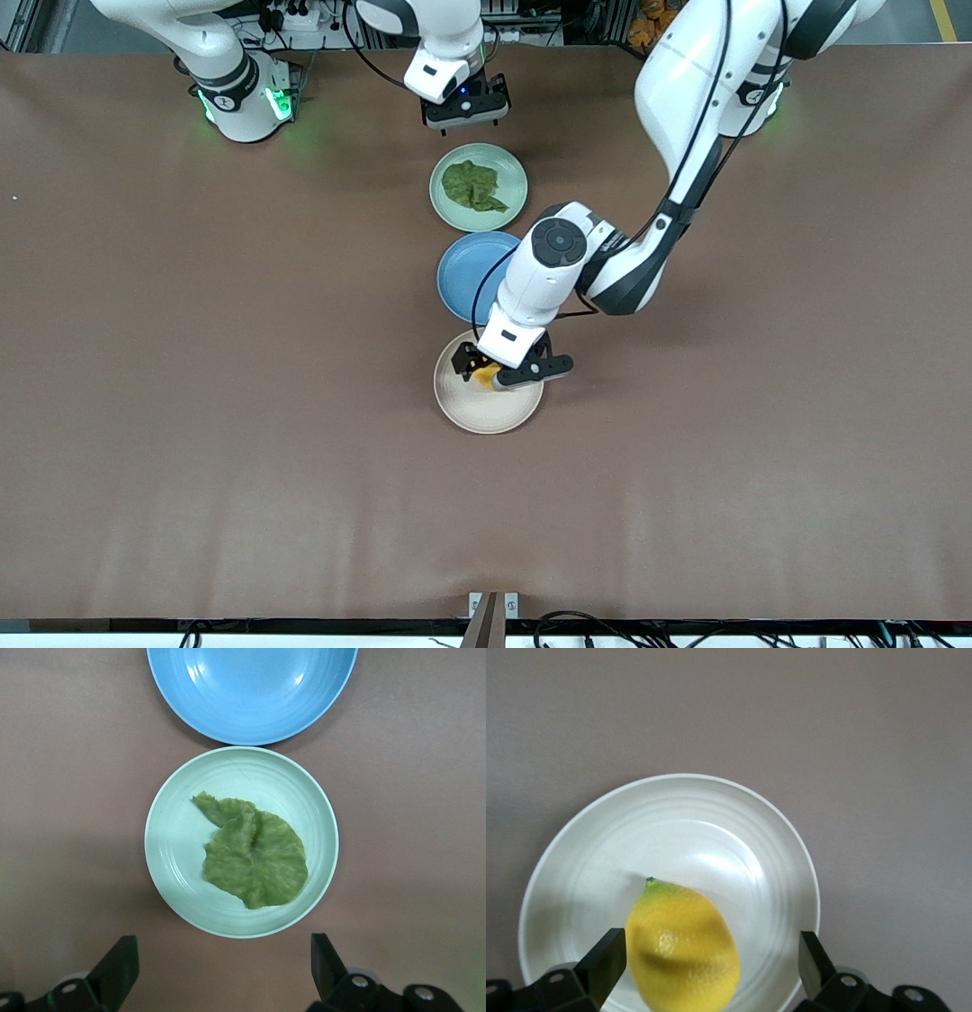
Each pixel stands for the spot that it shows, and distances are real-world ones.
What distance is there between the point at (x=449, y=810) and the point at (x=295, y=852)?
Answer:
168 millimetres
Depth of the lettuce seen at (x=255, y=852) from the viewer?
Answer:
310 millimetres
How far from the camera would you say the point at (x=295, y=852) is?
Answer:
310 millimetres
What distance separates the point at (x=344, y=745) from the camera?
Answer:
303 millimetres
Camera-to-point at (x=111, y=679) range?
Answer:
310 millimetres
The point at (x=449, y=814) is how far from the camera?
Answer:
307 millimetres
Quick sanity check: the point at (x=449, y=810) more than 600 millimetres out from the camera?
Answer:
No
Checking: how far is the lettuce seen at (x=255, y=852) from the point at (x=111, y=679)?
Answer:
240 millimetres
